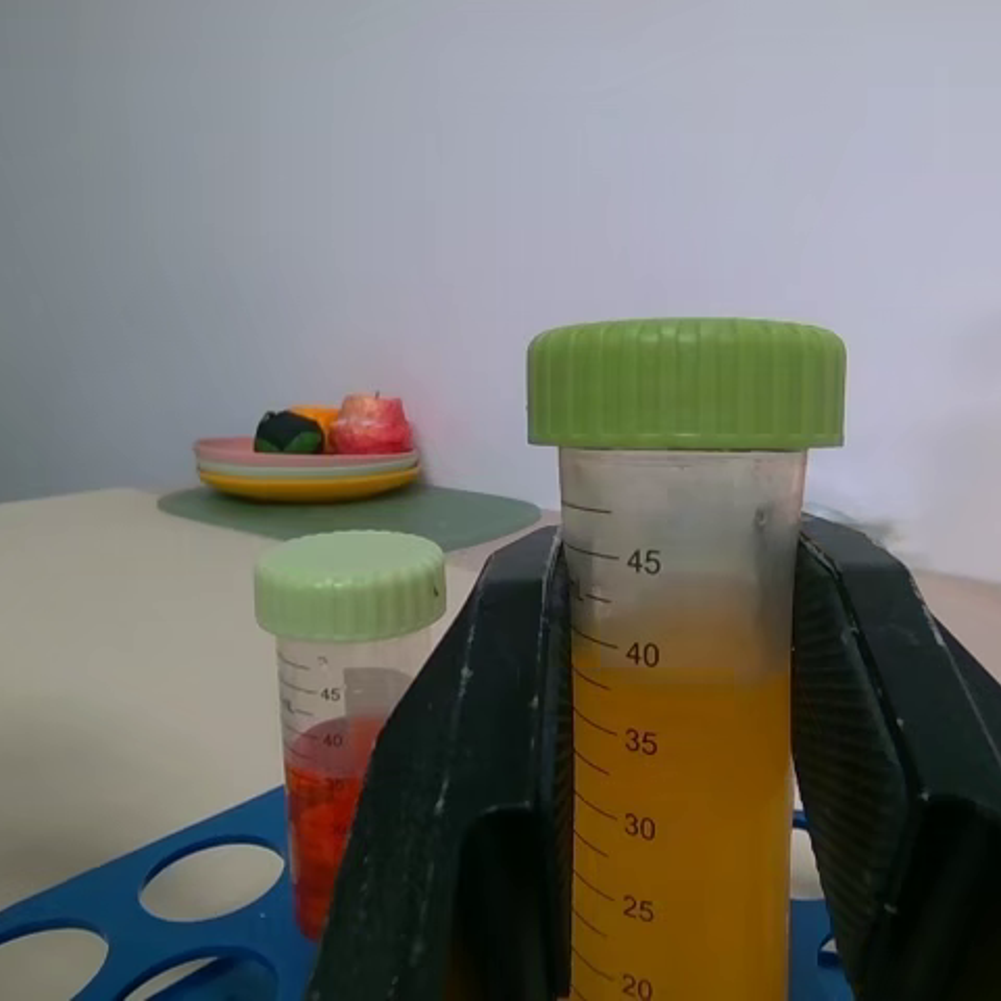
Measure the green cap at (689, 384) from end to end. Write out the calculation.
Real size: about 3.3 cm
Opposite edges: (528, 384), (843, 384)
Size in pixels = 843 - 528 = 315 px
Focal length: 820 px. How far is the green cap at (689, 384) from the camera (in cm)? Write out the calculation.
Distance from the camera = focal length * real size / size in pixels = 820 * 3.3 / 315 = 8.6 cm
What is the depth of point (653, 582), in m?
0.085
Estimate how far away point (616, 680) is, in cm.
8.8
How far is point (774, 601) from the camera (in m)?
0.088
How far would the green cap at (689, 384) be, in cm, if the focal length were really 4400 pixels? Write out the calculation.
Distance from the camera = focal length * real size / size in pixels = 4400 * 3.3 / 315 = 46.1 cm
